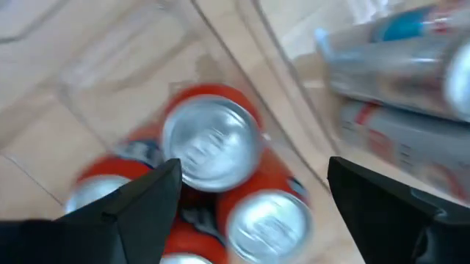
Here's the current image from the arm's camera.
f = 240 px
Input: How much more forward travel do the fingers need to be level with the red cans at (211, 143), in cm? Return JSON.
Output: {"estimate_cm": 4}
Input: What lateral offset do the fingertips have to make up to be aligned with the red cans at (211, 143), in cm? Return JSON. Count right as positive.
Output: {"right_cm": -2}
